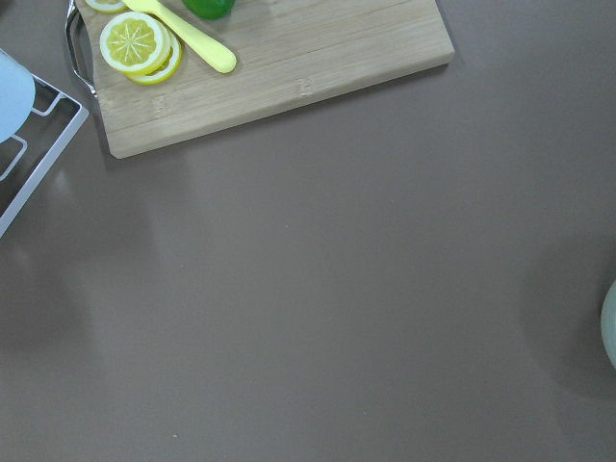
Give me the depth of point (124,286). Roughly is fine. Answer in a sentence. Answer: The range from the camera to point (124,286) is 16 in.
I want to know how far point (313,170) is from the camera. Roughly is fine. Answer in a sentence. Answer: The distance between the lens and point (313,170) is 16 in.
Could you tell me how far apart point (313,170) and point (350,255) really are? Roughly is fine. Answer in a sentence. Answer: Measured in 3D, the distance from point (313,170) to point (350,255) is 3 in.
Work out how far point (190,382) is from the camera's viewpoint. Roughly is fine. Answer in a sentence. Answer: The distance from the camera to point (190,382) is 15 in.
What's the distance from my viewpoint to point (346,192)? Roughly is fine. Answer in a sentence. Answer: The distance from the camera to point (346,192) is 16 in.
